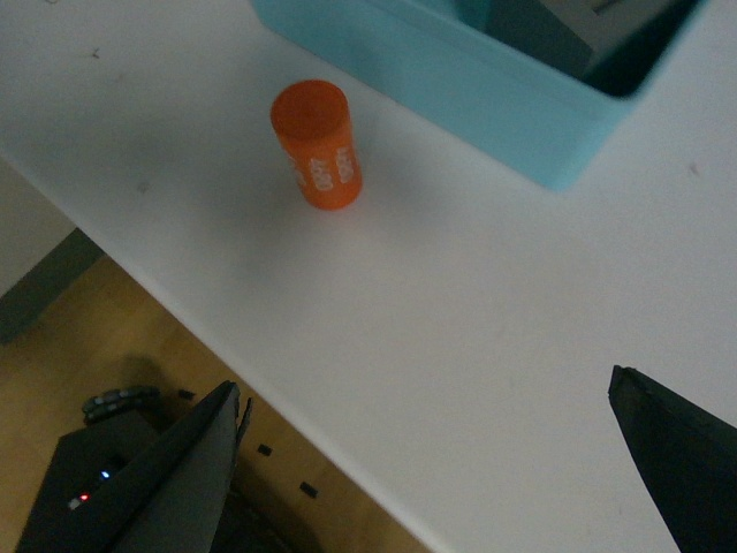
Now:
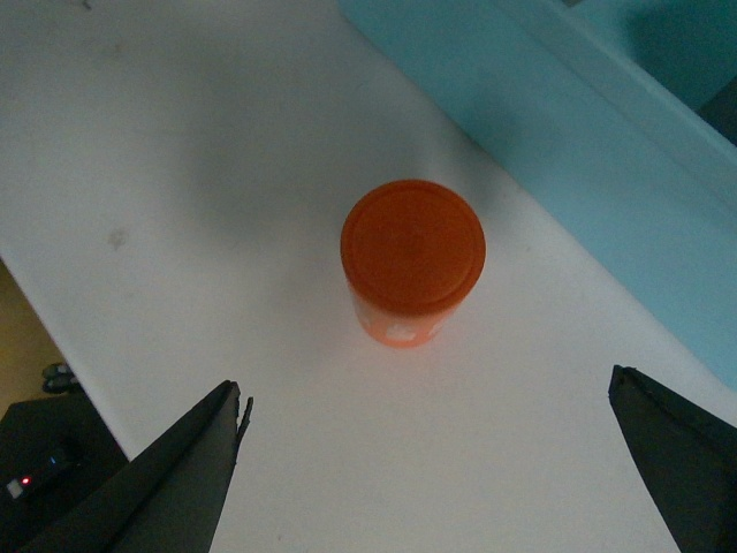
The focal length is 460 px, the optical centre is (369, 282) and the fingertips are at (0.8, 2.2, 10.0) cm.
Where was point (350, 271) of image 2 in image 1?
[277, 128]
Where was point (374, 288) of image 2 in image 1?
[292, 132]
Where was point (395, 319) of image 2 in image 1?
[309, 149]
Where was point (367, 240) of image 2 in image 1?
[283, 111]
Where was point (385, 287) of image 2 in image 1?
[298, 130]
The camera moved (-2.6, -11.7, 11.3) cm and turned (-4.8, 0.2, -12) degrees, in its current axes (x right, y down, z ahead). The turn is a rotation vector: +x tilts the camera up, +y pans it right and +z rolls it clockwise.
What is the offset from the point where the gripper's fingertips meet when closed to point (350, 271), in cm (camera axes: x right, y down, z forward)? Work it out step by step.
Same point in image 1: (277, 128)
Lens distortion: small
Corrected for the turn = (277, 128) rotated by (4.8, -0.2, 12) degrees = (312, 67)
Parallax in y = 67 - 271 = -204 px
Pixels from centre = 67 - 282 = -215 px
Depth = (focal length * move down - pixels from centre * move ahead) / parallax = (460 * (-11.7) - (-215) * 11.3) / (-204) = (-5382 - (-2429.5)) / (-204) = -2952.5 / (-204) = 14.5 cm
Right of the camera = (x - centre x) * depth / focal length = (350 - 369) * 14.5 / 460 = -0.6 cm
Down from the camera = (y - centre y) * depth / focal length = (271 - 282) * 14.5 / 460 = -0.3 cm
From the fingertips = (right, down, depth) - fingertips = (-0.6, -0.3, 14.5) - (0.8, 2.2, 10.0) = (-1.4, -2.5, 4.5) cm
Between the fingers? no
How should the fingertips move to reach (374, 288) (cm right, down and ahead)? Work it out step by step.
Same point in image 1: (292, 132)
Lens distortion: small
Corrected for the turn = (292, 132) rotated by (4.8, -0.2, 12) degrees = (326, 75)
Parallax in y = 75 - 288 = -213 px
Pixels from centre = 75 - 282 = -207 px
Depth = (focal length * move down - pixels from centre * move ahead) / parallax = (460 * (-11.7) - (-207) * 11.3) / (-213) = (-5382 - (-2339.1)) / (-213) = -3042.9 / (-213) = 14.3 cm
Right of the camera = (x - centre x) * depth / focal length = (374 - 369) * 14.3 / 460 = 0.2 cm
Down from the camera = (y - centre y) * depth / focal length = (288 - 282) * 14.3 / 460 = 0.2 cm
From the fingertips = (right, down, depth) - fingertips = (0.2, 0.2, 14.3) - (0.8, 2.2, 10.0) = (-0.6, -2.0, 4.3) cm
Between the fingers? no
